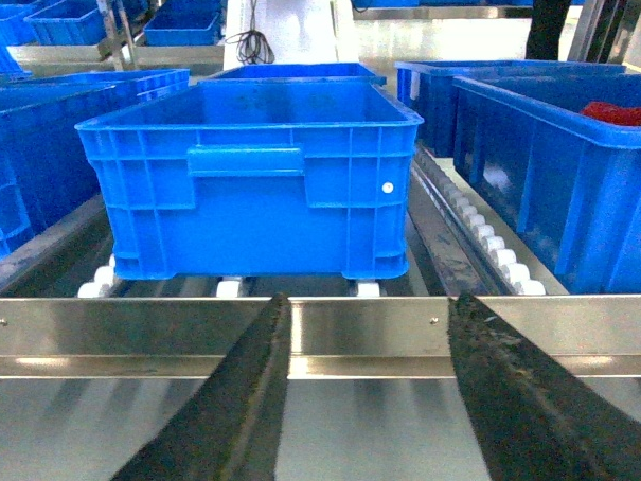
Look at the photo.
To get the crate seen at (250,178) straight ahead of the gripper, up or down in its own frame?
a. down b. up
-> a. down
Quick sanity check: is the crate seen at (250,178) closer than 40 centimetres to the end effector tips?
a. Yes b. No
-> a. Yes
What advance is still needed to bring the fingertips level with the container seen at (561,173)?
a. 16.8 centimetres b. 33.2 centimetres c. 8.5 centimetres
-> b. 33.2 centimetres
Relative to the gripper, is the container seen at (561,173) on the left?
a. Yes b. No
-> b. No
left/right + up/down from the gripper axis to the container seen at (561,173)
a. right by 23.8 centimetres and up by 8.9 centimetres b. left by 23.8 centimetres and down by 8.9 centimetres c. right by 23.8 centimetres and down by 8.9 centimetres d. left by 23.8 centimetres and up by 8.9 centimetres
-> c. right by 23.8 centimetres and down by 8.9 centimetres
